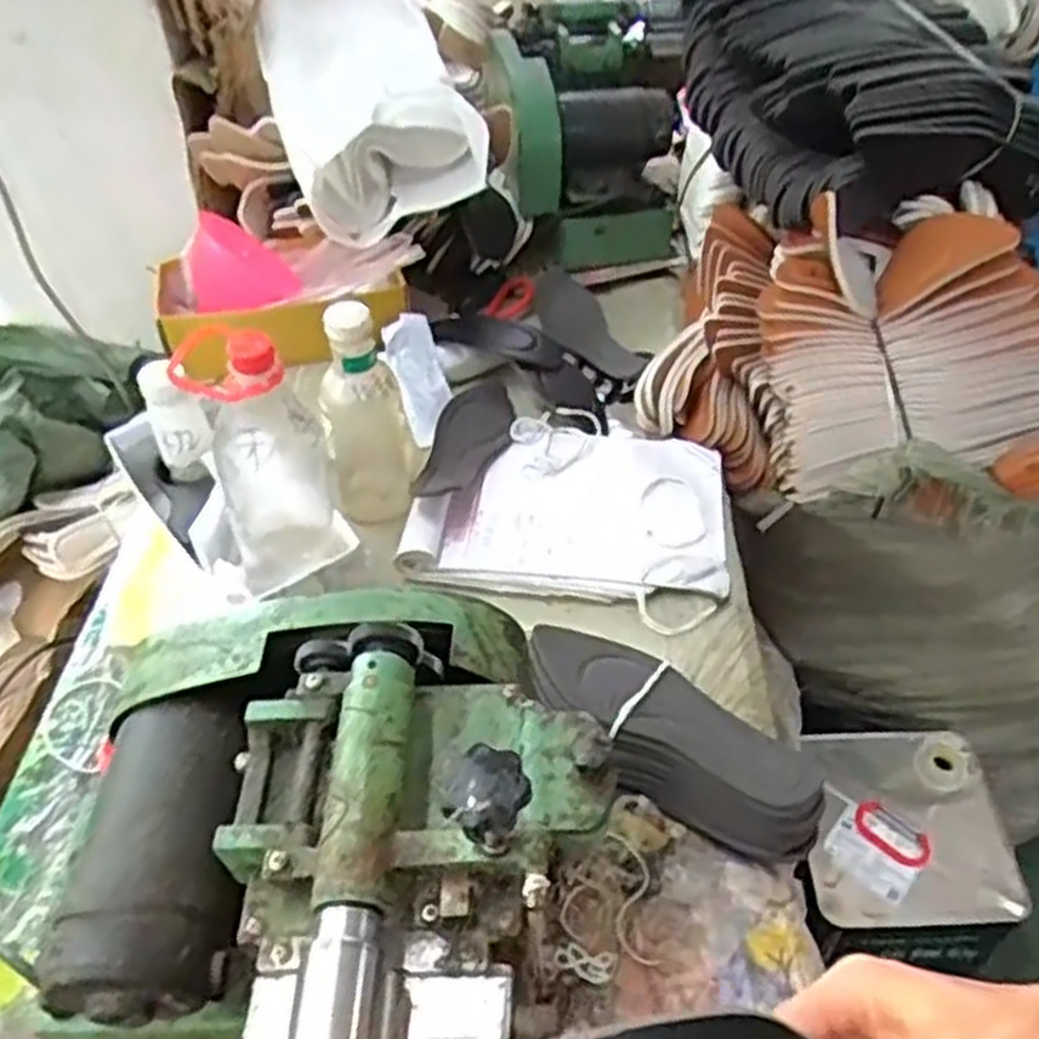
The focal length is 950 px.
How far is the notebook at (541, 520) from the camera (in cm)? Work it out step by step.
Edge pixels: (412, 503), (729, 533)
True size ≈ 31.9 cm
Size in the image = √((729 - 412)² + (533 - 503)²) = 318 px
Depth = focal length · true size / size in the image = 950 · 31.9 / 318 = 95.3 cm
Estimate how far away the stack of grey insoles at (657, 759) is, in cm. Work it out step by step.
Edge pixels: (528, 647), (816, 838)
True size ≈ 26.5 cm
Size in the image = √((816 - 528)² + (838 - 647)²) = 346 px
Depth = focal length · true size / size in the image = 950 · 26.5 / 346 = 72.8 cm
